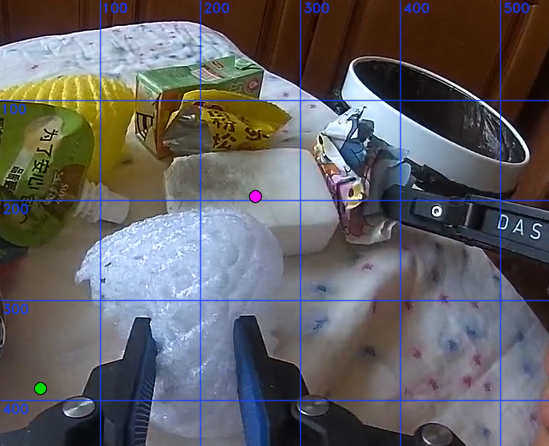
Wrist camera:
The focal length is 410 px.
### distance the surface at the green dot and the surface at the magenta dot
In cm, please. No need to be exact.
13 cm

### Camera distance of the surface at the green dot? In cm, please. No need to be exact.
14 cm

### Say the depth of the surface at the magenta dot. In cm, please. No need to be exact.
20 cm

